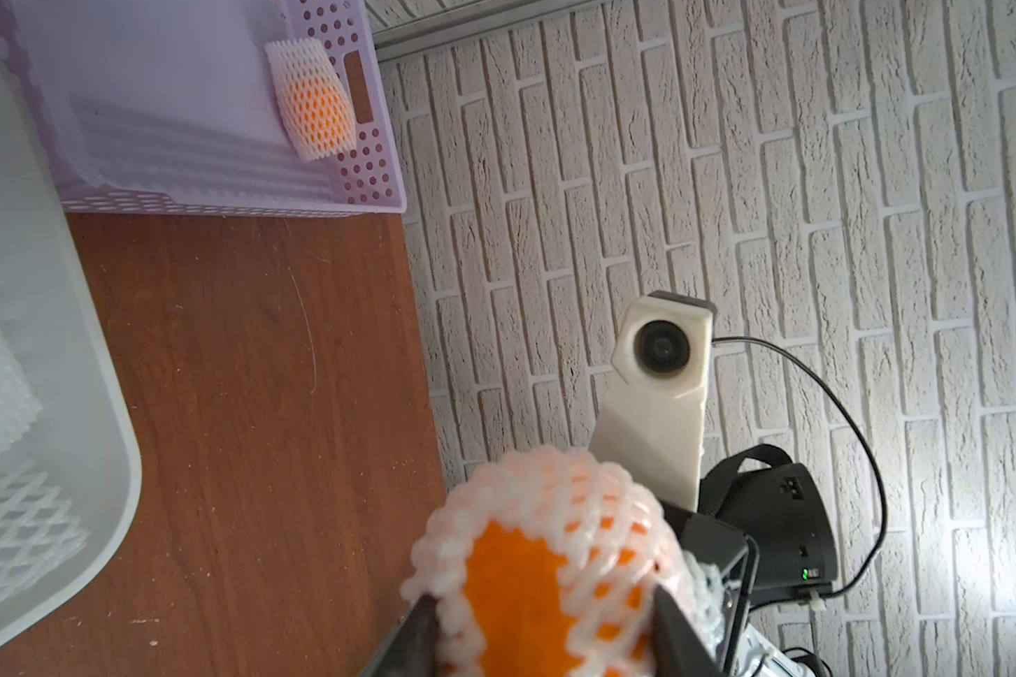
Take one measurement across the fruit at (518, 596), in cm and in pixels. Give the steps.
Actual span ~ 5.5 cm
Edges: (405, 596), (691, 596)
Apparent span = 691 - 405 = 286 px
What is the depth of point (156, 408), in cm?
30.8
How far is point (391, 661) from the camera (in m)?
0.074
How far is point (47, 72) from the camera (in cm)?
20.7
